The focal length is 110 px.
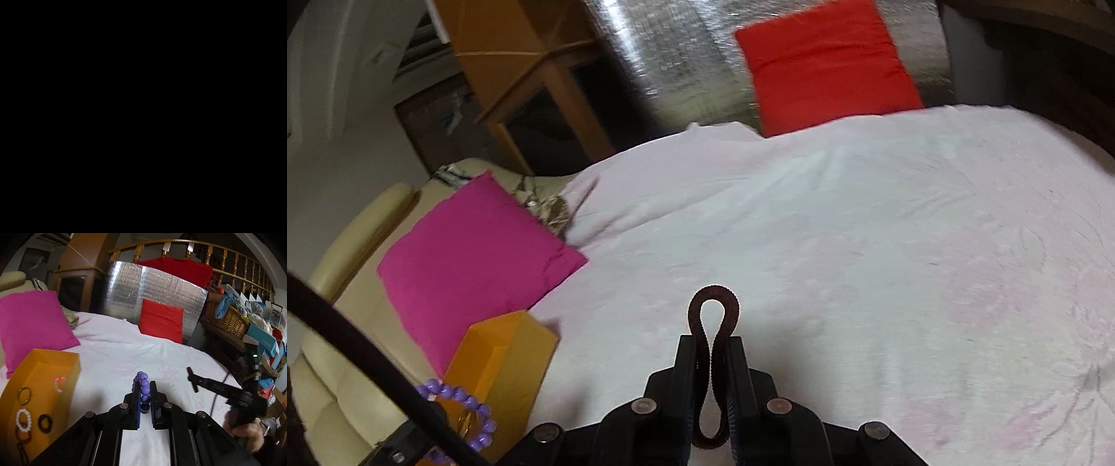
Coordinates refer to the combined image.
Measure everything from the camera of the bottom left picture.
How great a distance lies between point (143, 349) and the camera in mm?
582

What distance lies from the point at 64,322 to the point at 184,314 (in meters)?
1.05

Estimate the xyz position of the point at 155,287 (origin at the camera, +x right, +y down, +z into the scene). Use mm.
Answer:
(113, -645, 896)

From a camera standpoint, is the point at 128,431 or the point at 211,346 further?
the point at 211,346

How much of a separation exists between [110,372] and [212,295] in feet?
3.50

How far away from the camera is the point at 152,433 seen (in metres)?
0.21

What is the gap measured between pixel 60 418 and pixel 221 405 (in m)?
0.52

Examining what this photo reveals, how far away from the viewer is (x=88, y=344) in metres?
0.50

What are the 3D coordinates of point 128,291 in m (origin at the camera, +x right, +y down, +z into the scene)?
(-0.135, -0.611, 0.909)

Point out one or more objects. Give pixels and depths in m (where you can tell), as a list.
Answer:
- bed [125,348]: 0.547 m
- pink pillow [32,319]
- purple bead bracelet [144,383]
- orange box [39,381]
- red pillow [161,319]: 0.913 m

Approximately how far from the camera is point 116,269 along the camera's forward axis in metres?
0.78

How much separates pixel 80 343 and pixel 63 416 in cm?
40.9

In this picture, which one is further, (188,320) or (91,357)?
(188,320)

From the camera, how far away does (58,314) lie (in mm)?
376

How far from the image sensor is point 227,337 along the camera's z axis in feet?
2.24

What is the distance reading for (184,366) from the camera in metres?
0.51

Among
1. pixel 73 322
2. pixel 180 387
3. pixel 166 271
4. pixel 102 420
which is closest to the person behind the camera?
pixel 102 420

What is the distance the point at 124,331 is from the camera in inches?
25.34
